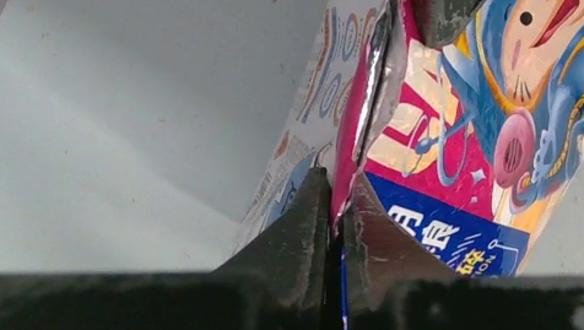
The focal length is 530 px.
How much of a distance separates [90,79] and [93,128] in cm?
4.6

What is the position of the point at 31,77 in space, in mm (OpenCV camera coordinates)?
(-248, -85, 525)

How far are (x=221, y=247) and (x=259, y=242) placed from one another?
37.5 centimetres

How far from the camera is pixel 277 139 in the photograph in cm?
44.1

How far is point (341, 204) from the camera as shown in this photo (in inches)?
4.43

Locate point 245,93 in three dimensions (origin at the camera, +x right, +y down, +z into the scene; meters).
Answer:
(-0.038, -0.061, 0.450)

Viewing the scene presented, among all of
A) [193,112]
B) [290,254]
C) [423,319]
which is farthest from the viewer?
[193,112]

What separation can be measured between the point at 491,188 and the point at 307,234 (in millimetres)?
127

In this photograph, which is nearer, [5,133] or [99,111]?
[99,111]

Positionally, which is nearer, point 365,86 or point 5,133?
point 365,86

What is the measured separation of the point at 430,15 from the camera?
4.89 inches

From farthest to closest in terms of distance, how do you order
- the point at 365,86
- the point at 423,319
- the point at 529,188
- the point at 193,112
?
the point at 193,112 → the point at 529,188 → the point at 365,86 → the point at 423,319

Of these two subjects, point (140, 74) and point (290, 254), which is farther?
point (140, 74)

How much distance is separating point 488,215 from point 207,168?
299mm

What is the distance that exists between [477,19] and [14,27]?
0.502m

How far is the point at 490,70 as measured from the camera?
0.175m

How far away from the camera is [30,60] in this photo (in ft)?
1.721

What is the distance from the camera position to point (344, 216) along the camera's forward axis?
10.5 cm

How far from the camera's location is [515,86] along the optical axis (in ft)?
0.630

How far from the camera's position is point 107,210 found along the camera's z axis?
19.62 inches

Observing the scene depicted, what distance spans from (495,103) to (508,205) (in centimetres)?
5.3

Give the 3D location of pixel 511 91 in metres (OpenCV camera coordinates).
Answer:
(0.082, -0.027, 0.189)

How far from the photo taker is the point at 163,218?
47.9 centimetres
